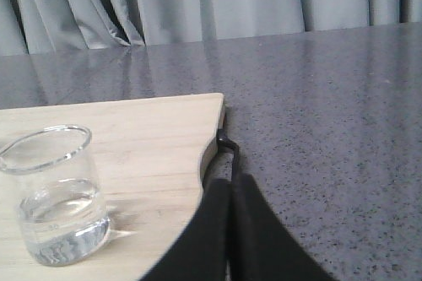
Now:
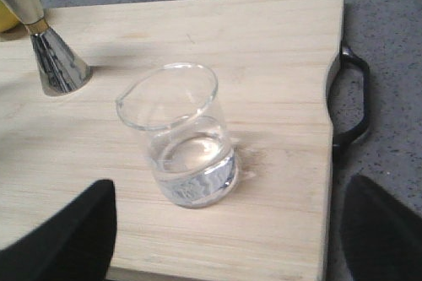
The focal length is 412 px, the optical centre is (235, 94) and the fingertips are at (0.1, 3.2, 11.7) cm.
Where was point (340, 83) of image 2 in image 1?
[217, 164]
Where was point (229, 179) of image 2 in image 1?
[100, 240]
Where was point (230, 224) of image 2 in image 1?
[96, 275]
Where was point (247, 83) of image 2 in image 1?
[130, 163]
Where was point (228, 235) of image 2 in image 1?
out of view
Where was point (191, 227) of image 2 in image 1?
out of view
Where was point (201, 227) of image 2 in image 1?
out of view
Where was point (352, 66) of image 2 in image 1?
[227, 149]
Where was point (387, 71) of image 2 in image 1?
[256, 153]
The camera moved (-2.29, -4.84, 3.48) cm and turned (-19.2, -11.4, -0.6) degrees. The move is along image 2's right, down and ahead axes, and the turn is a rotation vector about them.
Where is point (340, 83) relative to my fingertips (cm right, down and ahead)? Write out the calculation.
In image 1: (217, 164)
Lens distortion: small
With the camera's turn undone = (217, 164) rotated by (19.2, 11.4, 0.6) degrees = (300, 24)
Shift in y = 24 - 83 = -59 px
Pixels from centre = 24 - 94 = -70 px
Depth = (focal length * move down - pixels from centre * move ahead) / shift = (412 * (-4.84) - (-70) * 3.48) / (-59) = (-1994.08 - (-243.6)) / (-59) = -1750.48 / (-59) = 29.7 cm
Right of the camera = (x - centre x) * depth / focal length = (340 - 235) * 29.7 / 412 = 7.6 cm
Down from the camera = (y - centre y) * depth / focal length = (83 - 94) * 29.7 / 412 = -0.8 cm
From the fingertips = (right, down, depth) - fingertips = (7.6, -0.8, 29.7) - (0.1, 3.2, 11.7) = (7.5, -4.0, 18.0) cm
Between the fingers? no
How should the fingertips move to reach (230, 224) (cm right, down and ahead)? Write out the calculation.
In image 1: (96, 275)
Lens distortion: small
With the camera's turn undone = (96, 275) rotated by (19.2, 11.4, 0.6) degrees = (190, 121)
Shift in y = 121 - 224 = -103 px
Pixels from centre = 121 - 94 = 27 px
Depth = (focal length * move down - pixels from centre * move ahead) / shift = (412 * (-4.84) - 27 * 3.48) / (-103) = (-1994.08 - 93.96) / (-103) = -2088.04 / (-103) = 20.3 cm
Right of the camera = (x - centre x) * depth / focal length = (230 - 235) * 20.3 / 412 = -0.2 cm
Down from the camera = (y - centre y) * depth / focal length = (224 - 94) * 20.3 / 412 = 6.4 cm
From the fingertips = (right, down, depth) - fingertips = (-0.2, 6.4, 20.3) - (0.1, 3.2, 11.7) = (-0.3, 3.2, 8.6) cm
Between the fingers? no
